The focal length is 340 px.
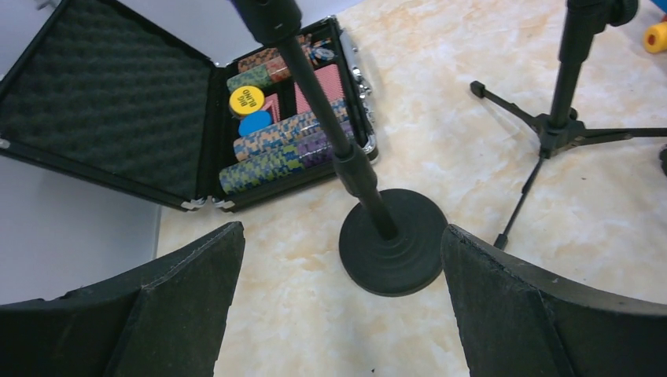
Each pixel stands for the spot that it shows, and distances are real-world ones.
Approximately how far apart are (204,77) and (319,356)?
0.462 metres

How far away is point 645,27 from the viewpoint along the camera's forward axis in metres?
0.367

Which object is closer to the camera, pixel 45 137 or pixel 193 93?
pixel 45 137

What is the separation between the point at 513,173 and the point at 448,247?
0.776 ft

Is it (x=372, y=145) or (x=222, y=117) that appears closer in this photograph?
(x=372, y=145)

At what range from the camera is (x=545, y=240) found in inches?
11.42

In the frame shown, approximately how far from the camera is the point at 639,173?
0.292 meters

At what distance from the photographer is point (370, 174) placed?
0.234 metres

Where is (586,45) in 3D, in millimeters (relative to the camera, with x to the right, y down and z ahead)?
(165, -95, 224)

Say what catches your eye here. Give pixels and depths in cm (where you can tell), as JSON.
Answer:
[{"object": "small multicoloured toy", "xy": [657, 35]}, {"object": "tripod", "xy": [562, 118], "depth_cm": 28.1}]

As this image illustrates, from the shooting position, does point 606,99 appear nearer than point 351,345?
No

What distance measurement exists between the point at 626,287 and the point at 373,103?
1.068 feet

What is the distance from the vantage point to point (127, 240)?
0.462 metres

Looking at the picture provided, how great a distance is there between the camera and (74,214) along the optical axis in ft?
1.352

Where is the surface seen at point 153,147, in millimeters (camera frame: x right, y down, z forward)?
(-225, -50, 410)

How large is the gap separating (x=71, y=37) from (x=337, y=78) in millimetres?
323

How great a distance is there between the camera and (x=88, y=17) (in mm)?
431

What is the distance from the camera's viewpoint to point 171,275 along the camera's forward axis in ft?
0.290
